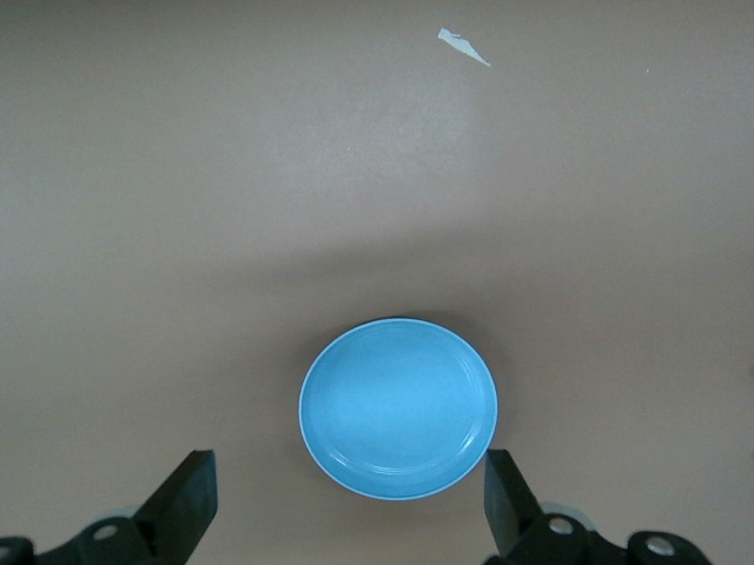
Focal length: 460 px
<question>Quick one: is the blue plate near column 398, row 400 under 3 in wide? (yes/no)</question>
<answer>no</answer>
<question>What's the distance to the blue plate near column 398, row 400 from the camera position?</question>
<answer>18.7 in</answer>
